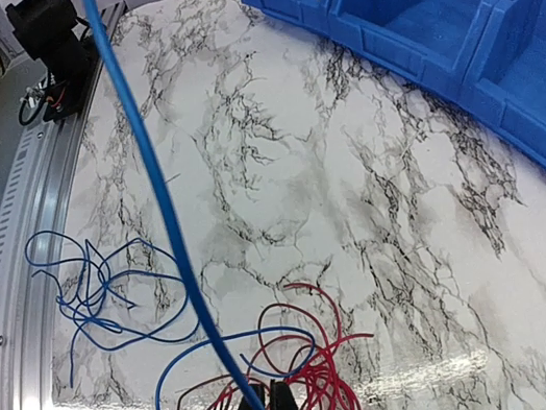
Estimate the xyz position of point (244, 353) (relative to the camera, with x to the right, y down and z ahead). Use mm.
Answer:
(-20, 104, 239)

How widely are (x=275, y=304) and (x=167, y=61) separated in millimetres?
347

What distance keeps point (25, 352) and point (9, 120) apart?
0.396 meters

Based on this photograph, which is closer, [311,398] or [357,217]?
[311,398]

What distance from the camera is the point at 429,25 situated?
0.377 metres

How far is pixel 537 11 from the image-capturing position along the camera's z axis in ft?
0.993

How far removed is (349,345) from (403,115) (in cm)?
21.3

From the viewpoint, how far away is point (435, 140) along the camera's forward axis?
0.976ft

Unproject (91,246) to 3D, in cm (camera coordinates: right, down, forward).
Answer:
(-15.9, 3.6, 28.6)

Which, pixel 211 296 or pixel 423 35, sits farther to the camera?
pixel 423 35

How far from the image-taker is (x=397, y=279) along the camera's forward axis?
0.805 ft

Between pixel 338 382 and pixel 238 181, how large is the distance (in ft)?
0.604

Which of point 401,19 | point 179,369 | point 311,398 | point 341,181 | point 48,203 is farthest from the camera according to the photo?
point 401,19

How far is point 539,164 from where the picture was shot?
0.826 feet

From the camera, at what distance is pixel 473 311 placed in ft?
0.728

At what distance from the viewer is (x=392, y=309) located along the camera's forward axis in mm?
235

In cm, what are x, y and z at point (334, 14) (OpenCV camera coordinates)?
(6.2, -19.0, 32.2)

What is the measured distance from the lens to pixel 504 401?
18.5 cm

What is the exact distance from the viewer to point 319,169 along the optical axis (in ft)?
0.996

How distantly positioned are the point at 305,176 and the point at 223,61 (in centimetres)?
20.1

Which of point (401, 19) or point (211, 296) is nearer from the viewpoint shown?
point (211, 296)

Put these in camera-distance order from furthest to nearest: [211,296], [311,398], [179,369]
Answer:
[211,296] → [179,369] → [311,398]
